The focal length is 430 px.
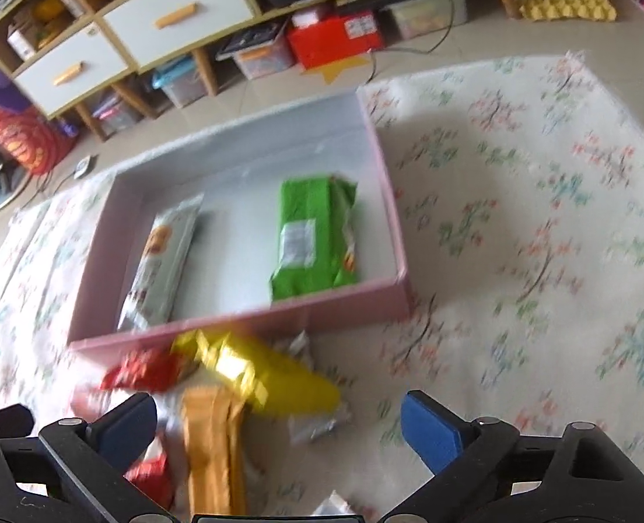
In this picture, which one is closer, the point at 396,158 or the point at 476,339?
the point at 476,339

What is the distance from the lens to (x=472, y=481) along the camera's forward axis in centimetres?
6.7

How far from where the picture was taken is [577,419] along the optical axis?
19.5cm

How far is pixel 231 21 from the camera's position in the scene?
3.155ft

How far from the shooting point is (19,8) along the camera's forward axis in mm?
917

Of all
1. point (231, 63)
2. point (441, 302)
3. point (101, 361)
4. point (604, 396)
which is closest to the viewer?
point (604, 396)

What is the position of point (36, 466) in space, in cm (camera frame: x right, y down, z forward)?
(-5.7, 4.1, 6.7)

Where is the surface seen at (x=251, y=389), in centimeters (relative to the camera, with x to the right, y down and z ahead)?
(-3.5, 6.4, 21.1)

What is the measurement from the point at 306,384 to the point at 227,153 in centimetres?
25.1

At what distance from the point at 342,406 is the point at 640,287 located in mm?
201

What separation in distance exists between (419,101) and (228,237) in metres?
0.210

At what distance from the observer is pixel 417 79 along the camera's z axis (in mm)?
396

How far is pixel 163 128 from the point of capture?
3.890 feet

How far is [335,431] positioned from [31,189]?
5.286ft

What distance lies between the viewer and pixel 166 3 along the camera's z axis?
35.40 inches

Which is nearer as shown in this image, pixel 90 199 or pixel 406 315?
pixel 406 315

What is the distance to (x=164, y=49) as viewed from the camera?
3.327 feet

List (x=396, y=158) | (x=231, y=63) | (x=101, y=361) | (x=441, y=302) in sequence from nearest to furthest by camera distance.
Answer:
1. (x=441, y=302)
2. (x=101, y=361)
3. (x=396, y=158)
4. (x=231, y=63)

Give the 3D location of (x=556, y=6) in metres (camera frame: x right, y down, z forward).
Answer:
(0.630, -0.676, 0.882)

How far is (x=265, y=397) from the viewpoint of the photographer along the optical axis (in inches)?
7.96

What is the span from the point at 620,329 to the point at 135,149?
1270 mm

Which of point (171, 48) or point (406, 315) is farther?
point (171, 48)

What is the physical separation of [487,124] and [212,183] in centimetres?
25.3
